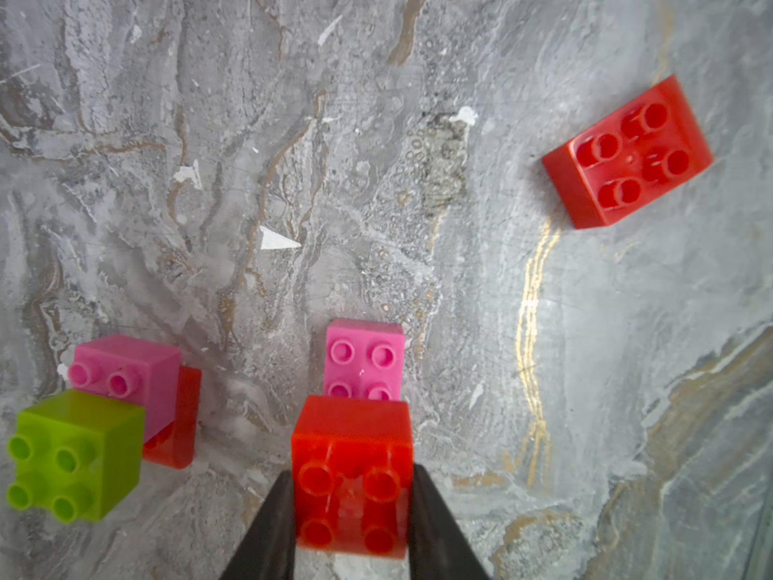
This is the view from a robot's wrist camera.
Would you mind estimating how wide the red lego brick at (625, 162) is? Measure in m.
0.031 m.
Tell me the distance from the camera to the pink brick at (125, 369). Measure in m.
0.119 m.
